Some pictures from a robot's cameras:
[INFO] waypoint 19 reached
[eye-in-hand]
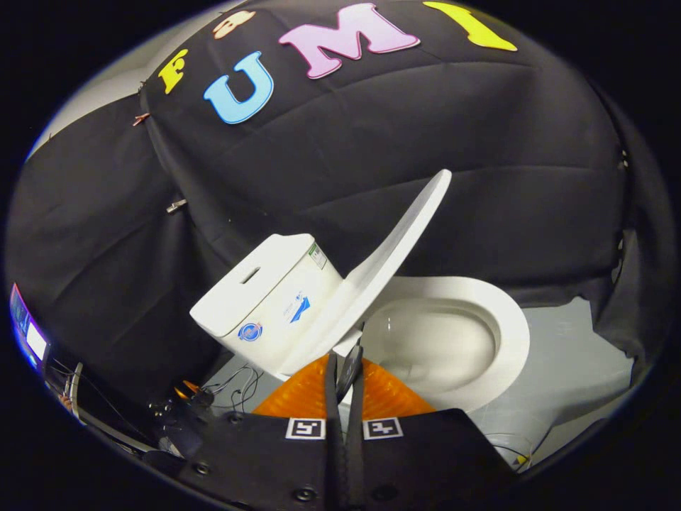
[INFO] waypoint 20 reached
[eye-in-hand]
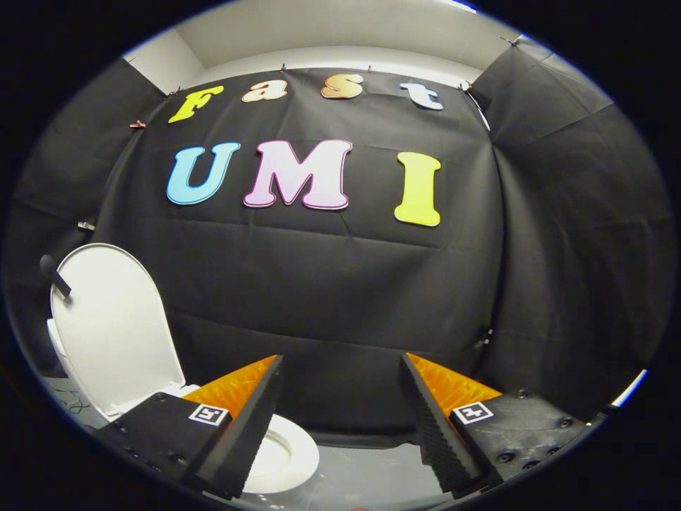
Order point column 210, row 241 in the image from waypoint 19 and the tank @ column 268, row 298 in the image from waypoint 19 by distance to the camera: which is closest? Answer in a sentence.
When point column 210, row 241 in the image from waypoint 19 and the tank @ column 268, row 298 in the image from waypoint 19 are compared by distance to the camera, the closer is the tank @ column 268, row 298 in the image from waypoint 19.

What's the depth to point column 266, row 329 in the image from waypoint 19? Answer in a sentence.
Point column 266, row 329 in the image from waypoint 19 sits 44.6 centimetres from the camera.

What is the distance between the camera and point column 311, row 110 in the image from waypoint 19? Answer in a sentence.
In camera coordinates, point column 311, row 110 in the image from waypoint 19 has a depth of 56.1 centimetres.

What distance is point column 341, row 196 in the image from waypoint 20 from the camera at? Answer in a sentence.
From the lens, point column 341, row 196 in the image from waypoint 20 is about 72.6 centimetres away.

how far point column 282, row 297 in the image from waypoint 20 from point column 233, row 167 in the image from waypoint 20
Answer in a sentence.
The Euclidean distance from point column 282, row 297 in the image from waypoint 20 to point column 233, row 167 in the image from waypoint 20 measures 58.0 centimetres.

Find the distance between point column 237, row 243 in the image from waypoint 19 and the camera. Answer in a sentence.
The range from the camera to point column 237, row 243 in the image from waypoint 19 is 114.1 centimetres.

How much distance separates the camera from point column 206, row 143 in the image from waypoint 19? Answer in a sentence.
Point column 206, row 143 in the image from waypoint 19 has a depth from the camera of 78.8 centimetres.

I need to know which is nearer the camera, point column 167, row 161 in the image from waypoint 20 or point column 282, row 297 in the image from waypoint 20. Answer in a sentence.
Comparing point column 167, row 161 in the image from waypoint 20 and point column 282, row 297 in the image from waypoint 20, the smaller distance from the camera belongs to point column 282, row 297 in the image from waypoint 20.

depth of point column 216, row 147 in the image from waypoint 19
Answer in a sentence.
The picture puts point column 216, row 147 in the image from waypoint 19 at a depth of 78.8 centimetres.

